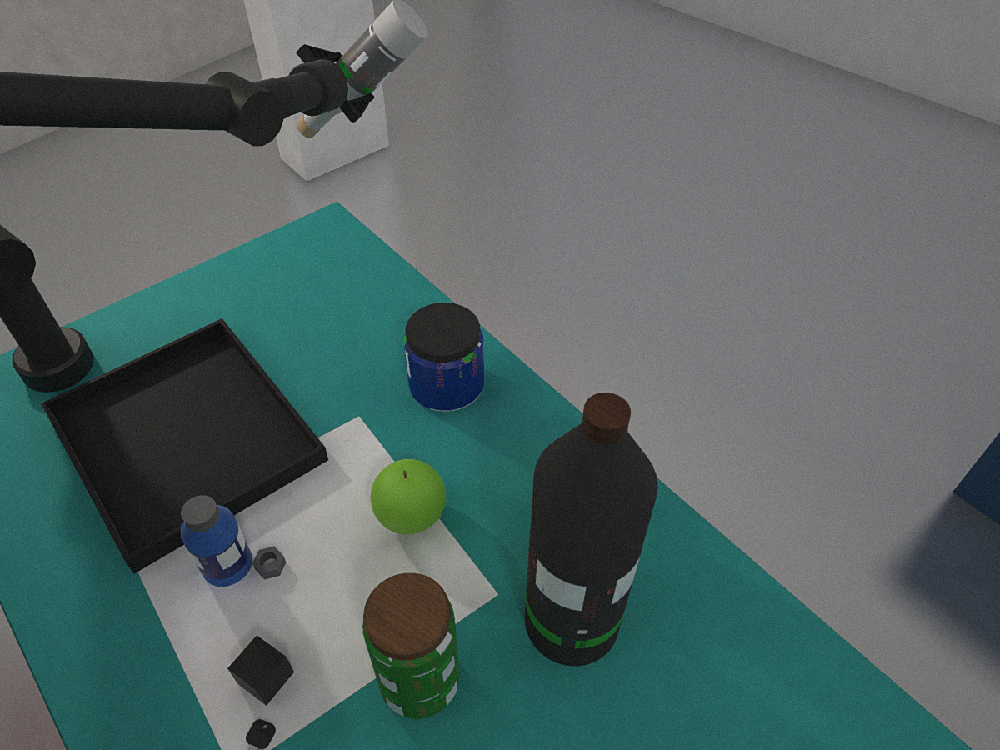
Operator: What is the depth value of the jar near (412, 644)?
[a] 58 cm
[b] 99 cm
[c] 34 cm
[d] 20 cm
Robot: [a]
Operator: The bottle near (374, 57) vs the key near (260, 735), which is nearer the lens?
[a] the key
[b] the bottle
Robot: [a]
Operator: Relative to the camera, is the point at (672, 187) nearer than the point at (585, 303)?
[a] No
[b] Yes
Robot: [a]
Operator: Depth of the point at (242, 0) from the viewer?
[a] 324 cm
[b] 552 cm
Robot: [a]
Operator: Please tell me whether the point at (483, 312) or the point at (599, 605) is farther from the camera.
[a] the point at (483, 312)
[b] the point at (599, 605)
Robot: [a]
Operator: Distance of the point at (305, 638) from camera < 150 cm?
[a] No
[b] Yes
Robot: [b]
